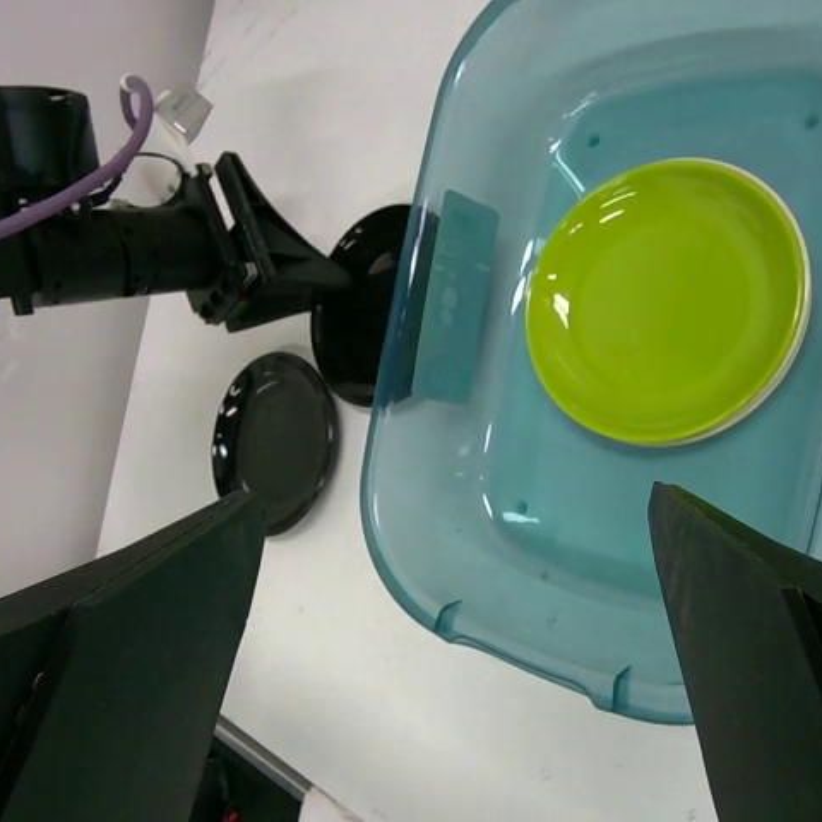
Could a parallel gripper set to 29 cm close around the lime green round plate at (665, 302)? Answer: Yes.
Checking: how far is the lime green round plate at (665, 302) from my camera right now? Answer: 36.2 cm.
